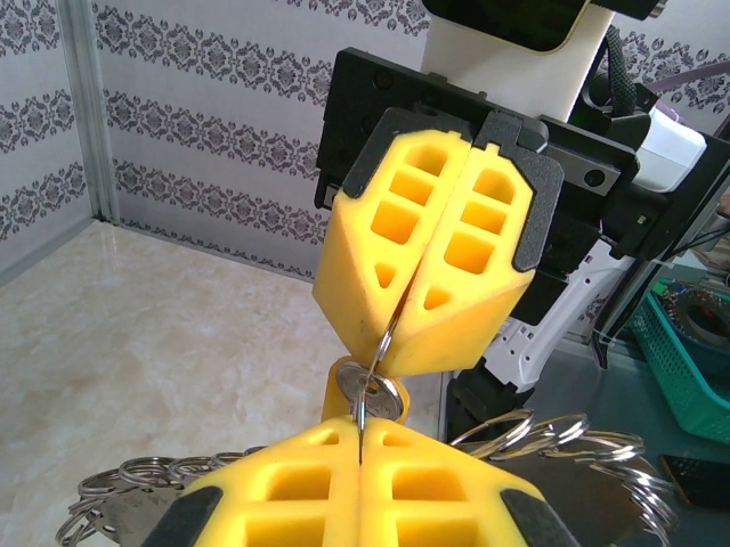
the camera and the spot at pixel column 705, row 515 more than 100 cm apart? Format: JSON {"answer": false}
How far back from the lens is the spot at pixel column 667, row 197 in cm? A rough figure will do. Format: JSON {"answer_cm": 39}
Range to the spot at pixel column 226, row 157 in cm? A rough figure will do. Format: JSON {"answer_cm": 83}
